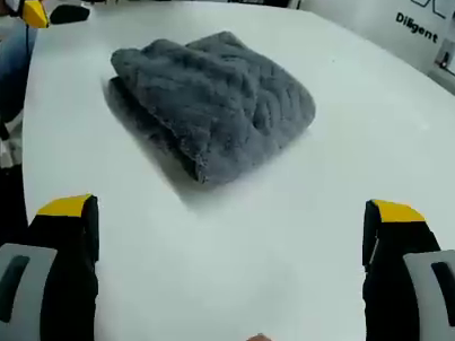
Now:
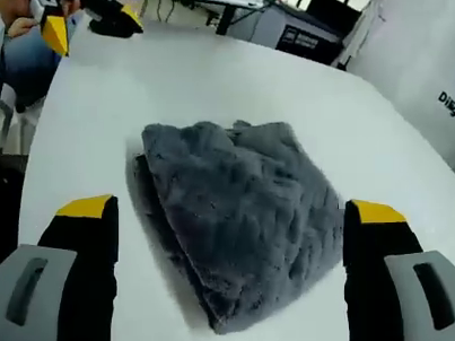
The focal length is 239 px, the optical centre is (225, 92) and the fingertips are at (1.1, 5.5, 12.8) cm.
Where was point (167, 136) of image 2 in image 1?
[130, 53]
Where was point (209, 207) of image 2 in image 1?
[168, 80]
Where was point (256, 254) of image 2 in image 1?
[213, 102]
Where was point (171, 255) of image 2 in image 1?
[149, 135]
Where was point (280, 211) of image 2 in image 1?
[230, 78]
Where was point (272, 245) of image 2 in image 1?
[228, 98]
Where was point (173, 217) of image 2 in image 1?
[143, 97]
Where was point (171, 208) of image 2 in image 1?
[140, 90]
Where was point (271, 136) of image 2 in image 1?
[216, 41]
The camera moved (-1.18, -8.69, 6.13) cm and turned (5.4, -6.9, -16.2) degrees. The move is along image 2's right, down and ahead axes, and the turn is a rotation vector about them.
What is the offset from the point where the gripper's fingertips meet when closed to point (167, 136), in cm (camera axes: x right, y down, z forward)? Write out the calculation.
In image 1: (130, 53)
Lens distortion: too large to triangulate
Depth by eye ≈ 21.9 cm
Right of the camera = (x - centre x) · depth / focal length = (167 - 225) · 21.9 / 239 = -5.3 cm
Down from the camera = (y - centre y) · depth / focal length = (136 - 92) · 21.9 / 239 = 4.0 cm
Offset = (right, down, depth) - fingertips = (-5.3, 4.0, 21.9) - (1.1, 5.5, 12.8) = (-6.4, -1.5, 9.1) cm
Between the fingers? no
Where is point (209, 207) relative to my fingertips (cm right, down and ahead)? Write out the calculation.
In image 1: (168, 80)
Lens distortion: too large to triangulate
Depth by eye ≈ 16.5 cm
Right of the camera ≈ -1.2 cm
Down from the camera ≈ 8.6 cm
Offset = (right, down, depth) - fingertips = (-1.2, 8.6, 16.5) - (1.1, 5.5, 12.8) = (-2.3, 3.1, 3.7) cm
Between the fingers? no
